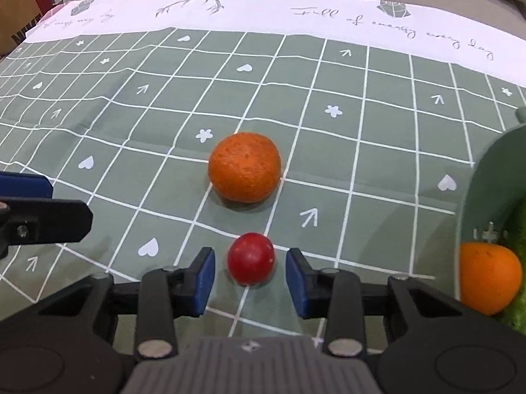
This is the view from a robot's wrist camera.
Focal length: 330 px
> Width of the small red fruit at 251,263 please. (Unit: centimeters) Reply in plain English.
To grasp the small red fruit at 251,263, the gripper must open about 2.7 centimeters.
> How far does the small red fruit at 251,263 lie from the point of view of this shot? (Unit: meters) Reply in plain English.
Seen from the camera, the small red fruit at 251,263 lies at a depth of 0.174 meters.
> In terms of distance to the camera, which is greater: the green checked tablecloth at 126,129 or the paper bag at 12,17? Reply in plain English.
When the green checked tablecloth at 126,129 and the paper bag at 12,17 are compared by camera distance, the farther is the paper bag.
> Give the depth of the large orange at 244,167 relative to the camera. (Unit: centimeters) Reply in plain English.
Measured from the camera, the large orange at 244,167 is 19.3 centimeters away.
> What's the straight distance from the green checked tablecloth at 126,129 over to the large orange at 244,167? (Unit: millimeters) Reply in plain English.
Measured point to point, the green checked tablecloth at 126,129 and the large orange at 244,167 are 143 millimeters apart.
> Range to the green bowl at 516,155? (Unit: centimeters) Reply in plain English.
Seen from the camera, the green bowl at 516,155 lies at a depth of 14.0 centimeters.
